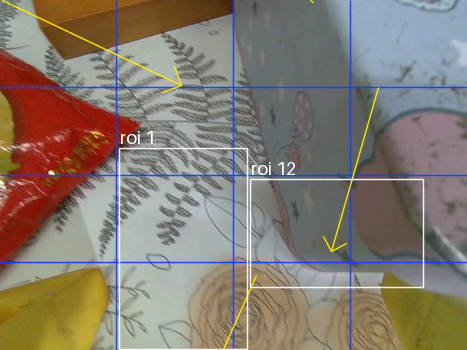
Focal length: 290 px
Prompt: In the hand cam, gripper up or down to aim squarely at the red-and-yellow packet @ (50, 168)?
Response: Up.

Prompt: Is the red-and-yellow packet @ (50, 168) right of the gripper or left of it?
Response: Left.

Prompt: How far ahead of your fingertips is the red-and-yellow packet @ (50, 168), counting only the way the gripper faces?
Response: 17 mm.

